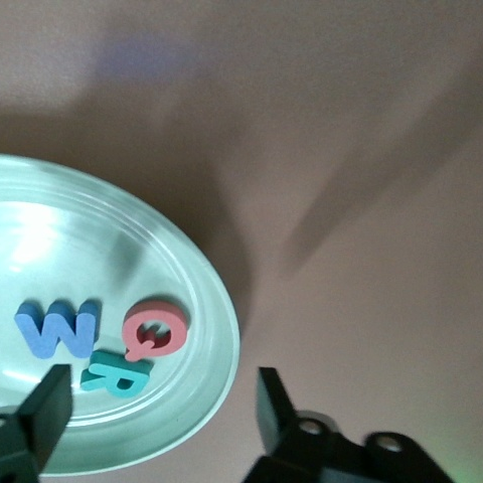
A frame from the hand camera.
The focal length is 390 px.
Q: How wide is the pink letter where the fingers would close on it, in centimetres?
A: 3.2
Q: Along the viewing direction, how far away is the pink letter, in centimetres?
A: 19.8
